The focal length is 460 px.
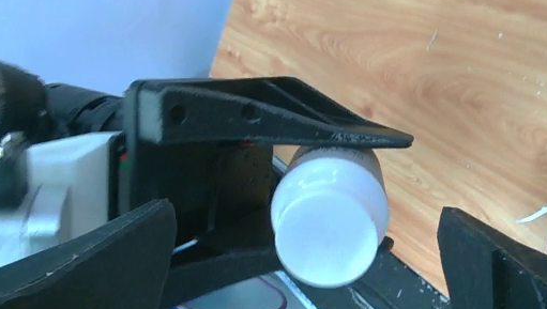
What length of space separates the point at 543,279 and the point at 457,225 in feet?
0.138

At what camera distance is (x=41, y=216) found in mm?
148

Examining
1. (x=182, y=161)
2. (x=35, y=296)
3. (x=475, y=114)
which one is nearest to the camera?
(x=35, y=296)

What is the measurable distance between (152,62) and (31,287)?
0.741 m

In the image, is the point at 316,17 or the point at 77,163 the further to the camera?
the point at 316,17

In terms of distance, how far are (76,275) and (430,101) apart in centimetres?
40.6

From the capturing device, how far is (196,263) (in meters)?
0.205

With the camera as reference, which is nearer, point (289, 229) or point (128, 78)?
point (289, 229)

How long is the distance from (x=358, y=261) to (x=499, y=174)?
27.2 centimetres

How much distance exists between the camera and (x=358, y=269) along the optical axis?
0.169m

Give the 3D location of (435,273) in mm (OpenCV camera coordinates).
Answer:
(156, 114, 426)

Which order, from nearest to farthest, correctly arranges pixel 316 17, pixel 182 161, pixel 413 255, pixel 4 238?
1. pixel 4 238
2. pixel 182 161
3. pixel 413 255
4. pixel 316 17

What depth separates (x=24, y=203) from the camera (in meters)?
0.154

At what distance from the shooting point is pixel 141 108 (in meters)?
0.180

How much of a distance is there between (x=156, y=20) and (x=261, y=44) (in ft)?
0.650

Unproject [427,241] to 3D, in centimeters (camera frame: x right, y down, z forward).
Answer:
(15.1, 8.5, 43.5)

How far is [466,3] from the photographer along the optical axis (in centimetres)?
41.8

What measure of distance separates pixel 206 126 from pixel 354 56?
0.374 meters

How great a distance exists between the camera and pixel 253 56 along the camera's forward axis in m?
0.685

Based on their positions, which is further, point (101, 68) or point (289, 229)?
point (101, 68)

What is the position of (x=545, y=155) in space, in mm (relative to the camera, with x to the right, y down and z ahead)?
(223, 1, 354)

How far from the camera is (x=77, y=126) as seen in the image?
0.243 metres

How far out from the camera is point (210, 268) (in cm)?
20.9
